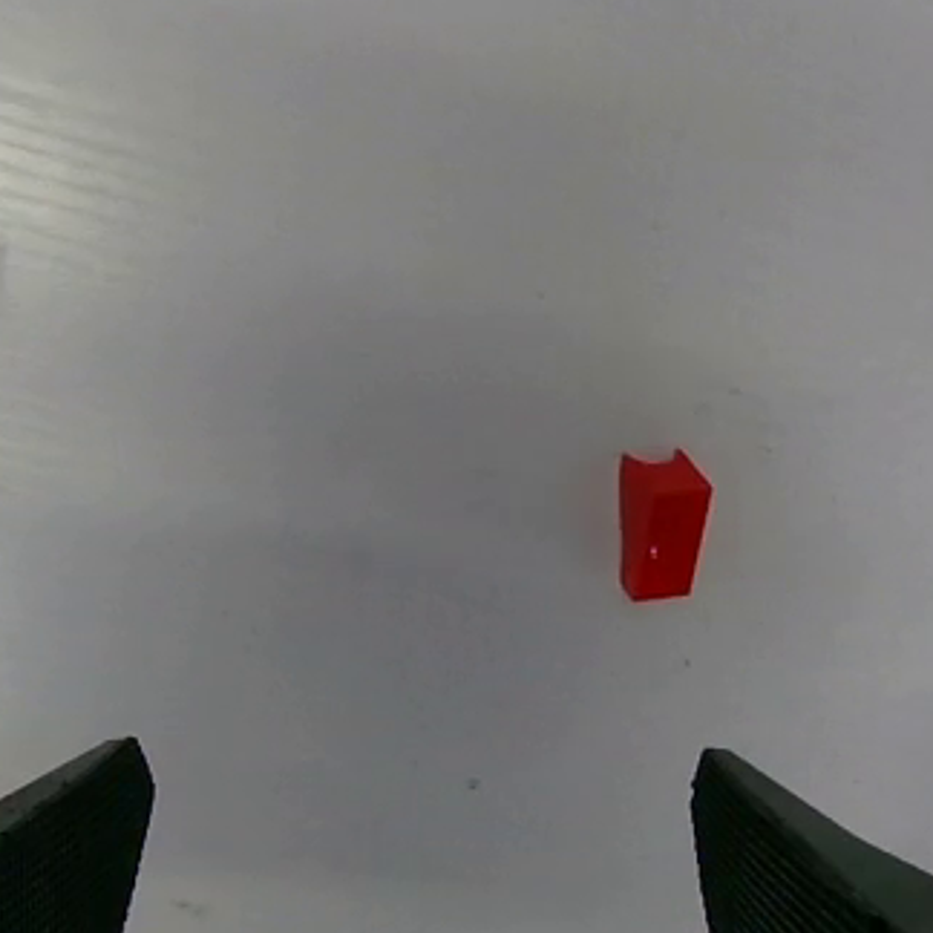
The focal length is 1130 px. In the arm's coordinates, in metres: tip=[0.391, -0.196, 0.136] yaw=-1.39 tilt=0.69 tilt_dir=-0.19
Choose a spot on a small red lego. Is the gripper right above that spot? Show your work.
Small red lego: at (666, 499)
Where the gripper would land: (292, 584)
Offset right in the picture ≈ 0.084 m
Offset up in the picture ≈ 0.020 m
Picture right, in the arm's axes = (cos(yaw), sin(yaw)) = (cos(-1.39), sin(-1.39)) = (0.180, -0.984)
Picture up, in the arm's axes = (-sin(yaw), cos(yaw)) = (0.984, 0.180)
Move = offset right × picture right + offset up × picture up = 0.084 × (0.180, -0.984) + 0.020 × (0.984, 0.180) = (0.035, -0.079) m
Goal = tip + move = (0.391, -0.196) + (0.035, -0.079) = (0.426, -0.275) m
Length of the move = √(0.035² + (-0.079)²) = 0.086 m
Lined up (within 0.02 m)? 0.086 ≥ 0.02, so no
